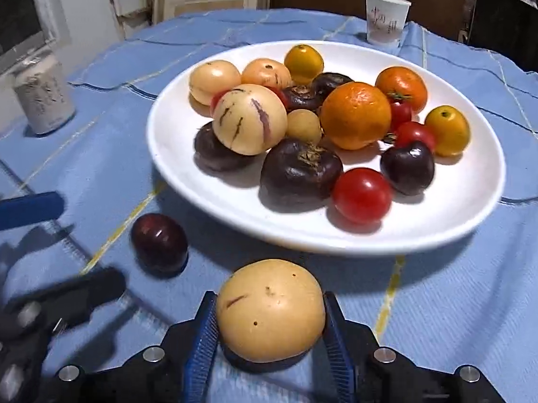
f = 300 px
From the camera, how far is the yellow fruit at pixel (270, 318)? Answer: ~0.101 m
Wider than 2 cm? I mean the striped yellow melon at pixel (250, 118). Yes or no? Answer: Yes
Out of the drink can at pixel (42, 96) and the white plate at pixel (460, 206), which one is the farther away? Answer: The drink can
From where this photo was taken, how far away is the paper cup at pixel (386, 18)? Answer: ~0.329 m
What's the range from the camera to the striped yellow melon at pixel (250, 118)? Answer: ~0.139 m
